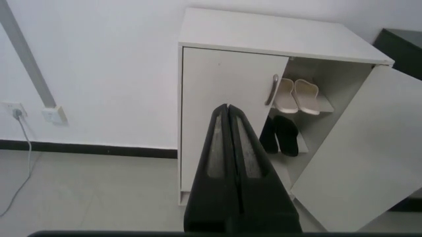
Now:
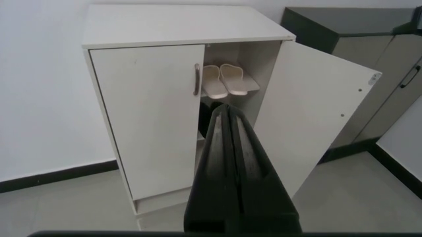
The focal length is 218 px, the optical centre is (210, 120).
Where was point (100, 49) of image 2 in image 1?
[193, 48]
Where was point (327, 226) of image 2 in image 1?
out of view
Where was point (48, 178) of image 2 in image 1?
[115, 150]
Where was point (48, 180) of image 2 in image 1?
[115, 153]
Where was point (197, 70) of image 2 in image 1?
[275, 81]
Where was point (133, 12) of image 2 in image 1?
[224, 18]
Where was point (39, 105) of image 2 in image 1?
[125, 87]
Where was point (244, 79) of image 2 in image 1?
[318, 99]
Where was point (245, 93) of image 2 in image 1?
[317, 113]
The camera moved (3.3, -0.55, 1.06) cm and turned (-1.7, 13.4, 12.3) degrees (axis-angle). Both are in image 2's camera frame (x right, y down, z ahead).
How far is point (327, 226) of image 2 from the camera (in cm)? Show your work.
Match in image 1: out of view, so can't triangulate
Estimated depth ≈ 84.9 cm
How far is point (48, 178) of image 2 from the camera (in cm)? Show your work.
Match in image 1: (115, 150)
Lens distortion: small
Without the rotation = (115, 150) rotated by (1.7, -13.4, -12.3) degrees = (57, 175)
Parallax in x = 57 - 48 = 9 px, too small to triangulate
Estimated depth ≈ 82.9 cm
